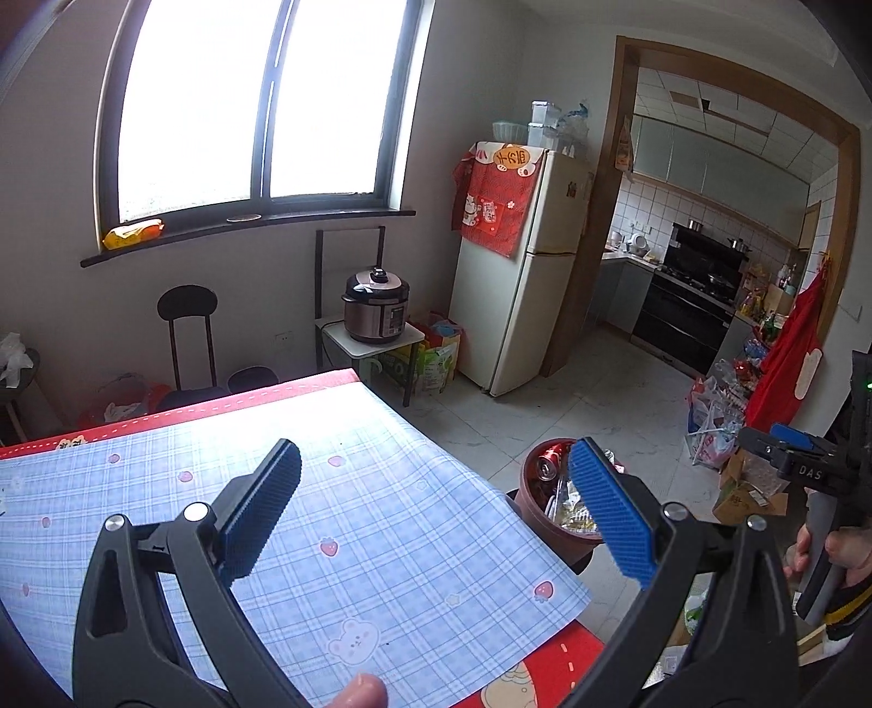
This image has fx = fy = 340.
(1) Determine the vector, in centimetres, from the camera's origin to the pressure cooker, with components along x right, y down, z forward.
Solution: -23.4, -20.9, 128.5
